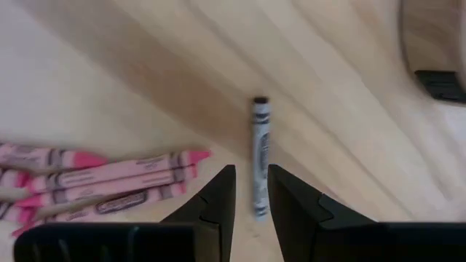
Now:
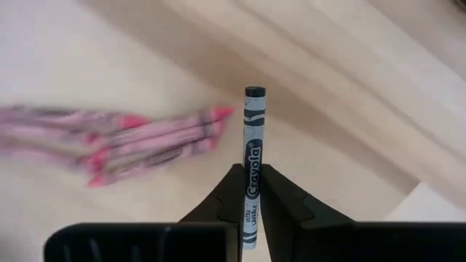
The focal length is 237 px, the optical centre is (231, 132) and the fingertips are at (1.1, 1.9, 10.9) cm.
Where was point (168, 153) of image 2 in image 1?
[129, 198]
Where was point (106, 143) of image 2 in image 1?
[45, 185]
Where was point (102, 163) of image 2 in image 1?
[37, 209]
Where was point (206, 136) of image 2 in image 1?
[177, 181]
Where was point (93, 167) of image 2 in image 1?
[24, 214]
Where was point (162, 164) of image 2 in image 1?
[119, 210]
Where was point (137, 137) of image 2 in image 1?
[89, 179]
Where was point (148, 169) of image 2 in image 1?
[103, 216]
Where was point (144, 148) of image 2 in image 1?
[98, 193]
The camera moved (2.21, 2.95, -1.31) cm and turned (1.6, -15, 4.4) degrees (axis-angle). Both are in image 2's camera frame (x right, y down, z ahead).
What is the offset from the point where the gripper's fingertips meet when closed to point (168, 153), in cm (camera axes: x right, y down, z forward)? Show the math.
Same point in image 1: (129, 198)
Lens distortion: small
With the camera's turn undone = (129, 198) rotated by (-1.6, 15, -4.4) degrees = (201, 205)
Disparity in y = 205 - 153 = 52 px
Pixels from centre = 205 - 132 = 73 px
Depth = (focal length · move down - pixels from centre · move ahead) / disparity = (237 · 2.95 - 73 · (-1.31)) / 52 = (699.15 - (-95.63)) / 52 = 794.78 / 52 = 15.3 cm
Right of the camera = (x - centre x) · depth / focal length = (168 - 231) · 15.3 / 237 = -4.1 cm
Down from the camera = (y - centre y) · depth / focal length = (153 - 132) · 15.3 / 237 = 1.4 cm
Offset = (right, down, depth) - fingertips = (-4.1, 1.4, 15.3) - (1.1, 1.9, 10.9) = (-5.2, -0.5, 4.4) cm
Between the fingers? no
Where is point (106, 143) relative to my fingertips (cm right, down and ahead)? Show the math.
Same point in image 1: (45, 185)
Lens distortion: small
With the camera's turn undone = (45, 185) rotated by (-1.6, 15, -4.4) degrees = (133, 194)
Disparity in y = 194 - 143 = 51 px
Pixels from centre = 194 - 132 = 62 px
Depth = (focal length · move down - pixels from centre · move ahead) / disparity = (237 · 2.95 - 62 · (-1.31)) / 51 = (699.15 - (-81.22)) / 51 = 780.37 / 51 = 15.3 cm
Right of the camera = (x - centre x) · depth / focal length = (106 - 231) · 15.3 / 237 = -8.1 cm
Down from the camera = (y - centre y) · depth / focal length = (143 - 132) · 15.3 / 237 = 0.7 cm
Offset = (right, down, depth) - fingertips = (-8.1, 0.7, 15.3) - (1.1, 1.9, 10.9) = (-9.2, -1.2, 4.4) cm
Between the fingers? no
